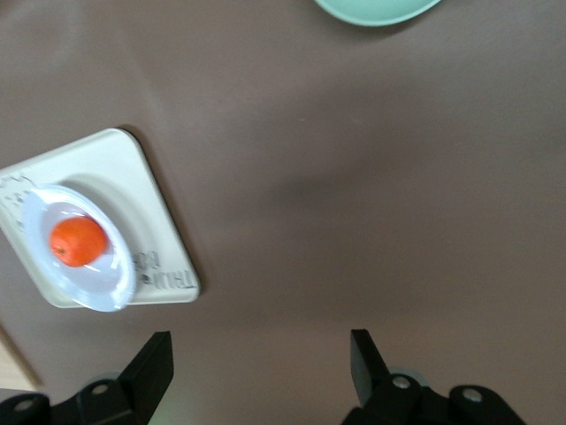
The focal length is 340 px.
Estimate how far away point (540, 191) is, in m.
0.300
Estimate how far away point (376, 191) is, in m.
0.354
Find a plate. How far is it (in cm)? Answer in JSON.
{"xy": [101, 285], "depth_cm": 59.5}
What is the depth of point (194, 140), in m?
0.408
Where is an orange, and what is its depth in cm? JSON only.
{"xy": [77, 239], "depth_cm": 48.5}
